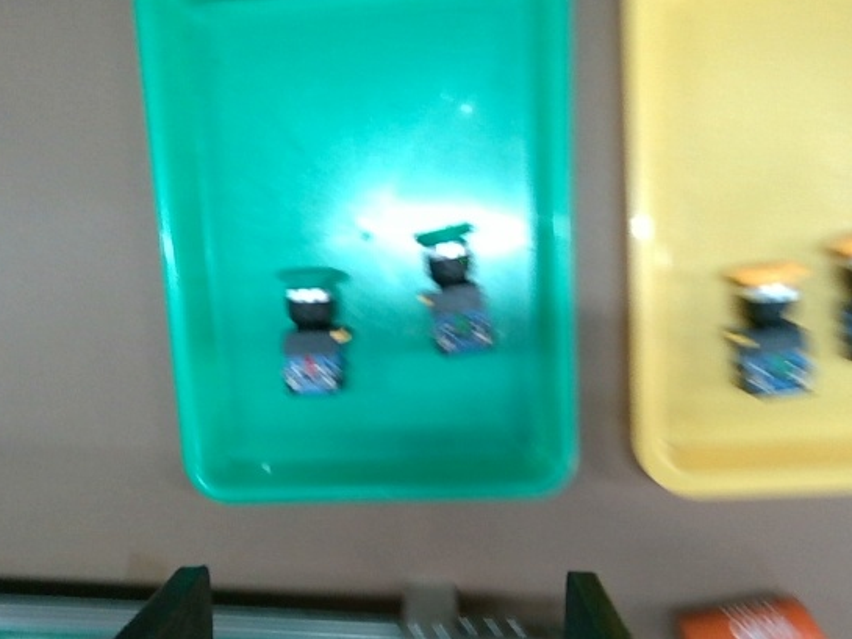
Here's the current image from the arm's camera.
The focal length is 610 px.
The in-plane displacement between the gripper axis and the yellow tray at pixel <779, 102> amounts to 22.1 centimetres right and 19.5 centimetres up.
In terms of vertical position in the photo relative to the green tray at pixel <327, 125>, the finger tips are further down.
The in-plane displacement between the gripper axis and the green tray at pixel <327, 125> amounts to 5.4 centimetres left and 18.5 centimetres up.
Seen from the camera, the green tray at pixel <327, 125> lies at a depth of 38.0 centimetres.
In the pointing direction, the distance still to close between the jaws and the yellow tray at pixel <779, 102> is 21.9 centimetres.
